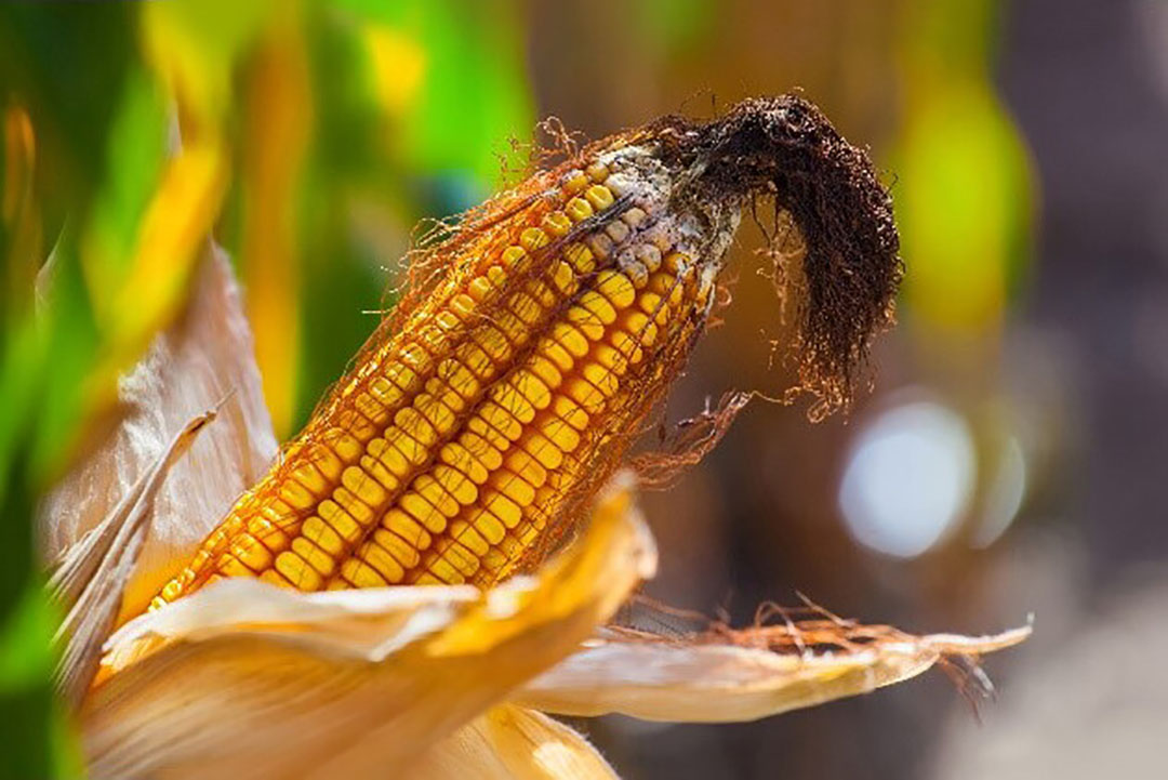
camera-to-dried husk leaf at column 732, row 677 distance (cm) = 46.1
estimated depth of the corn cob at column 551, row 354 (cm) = 48.3
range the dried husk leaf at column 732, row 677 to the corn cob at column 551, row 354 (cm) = 7.4
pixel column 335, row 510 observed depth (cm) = 48.4
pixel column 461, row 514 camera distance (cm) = 48.7
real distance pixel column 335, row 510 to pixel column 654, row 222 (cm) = 8.5
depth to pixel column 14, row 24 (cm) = 51.5
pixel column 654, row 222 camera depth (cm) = 48.6
